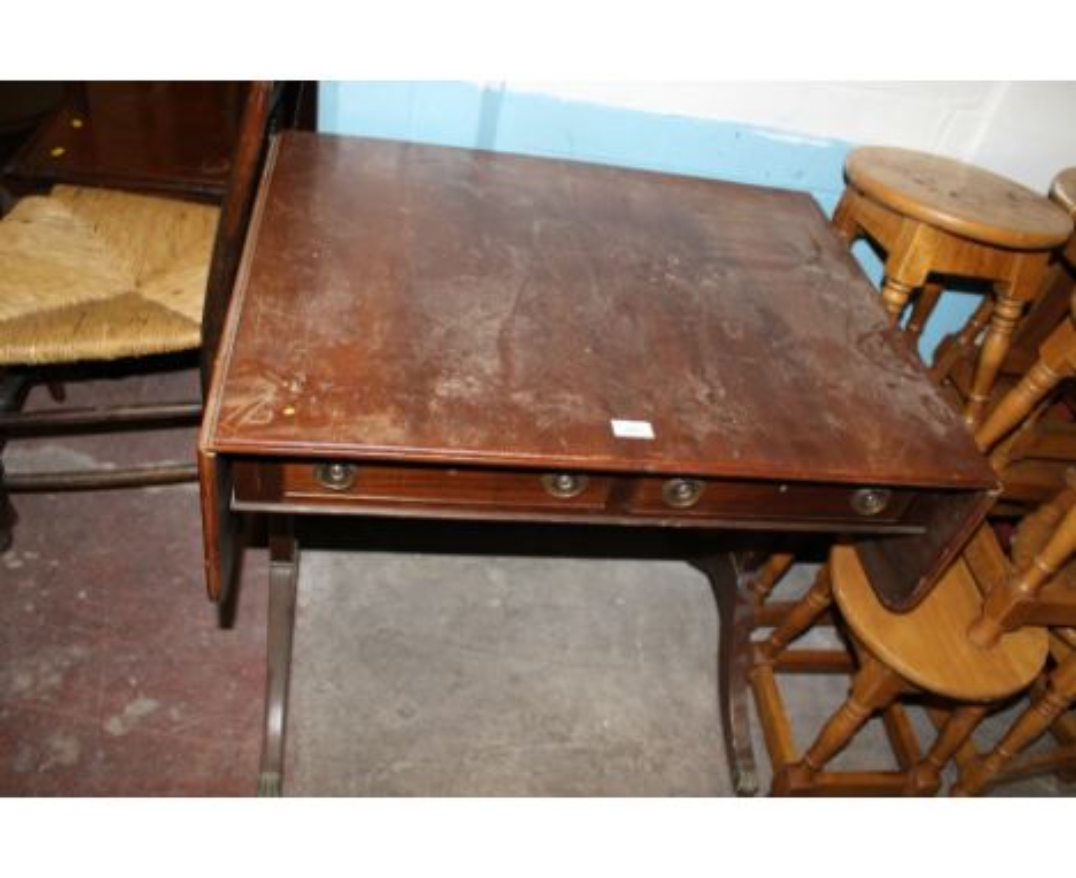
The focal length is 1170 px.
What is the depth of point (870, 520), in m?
1.340
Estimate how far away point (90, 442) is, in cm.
202.7
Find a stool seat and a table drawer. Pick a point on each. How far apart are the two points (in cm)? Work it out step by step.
Stool seat: at (936, 635), depth ≈ 155.4 cm
Table drawer: at (419, 486), depth ≈ 125.3 cm
Difference in the image plane ≈ 69.2 cm
Depth difference = 155.4 - 125.3 = 30.1 cm
Straight-line distance = √(difference in the image plane² + depth difference²) = √(69.2² + 30.1²) = 75.5 cm
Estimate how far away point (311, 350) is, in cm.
124.4
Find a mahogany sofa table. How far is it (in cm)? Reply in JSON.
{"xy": [566, 375], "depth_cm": 128.9}
